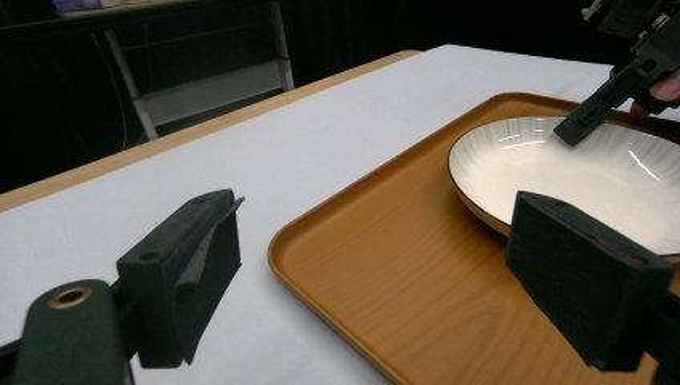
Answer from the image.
Please tell me whether the surface at (369, 260) or the surface at (420, 74) is farther from the camera. Reply in plain English.

The surface at (420, 74), it's more distant.

how far is the surface at (201, 133) from the surface at (61, 153) in real life
Reply in plain English.

I'd say 134.2 cm.

Depth estimate for the surface at (629, 209), please. Reply in plain English.

Roughly 25.0 cm from the viewpoint.

Looking at this photo, is the surface at (352, 210) farther from the camera than the surface at (55, 158)? Answer yes or no.

no

Please tell me the depth of the surface at (61, 153) as seen from the camera. Reply in plain English.

About 140.8 cm from the camera.

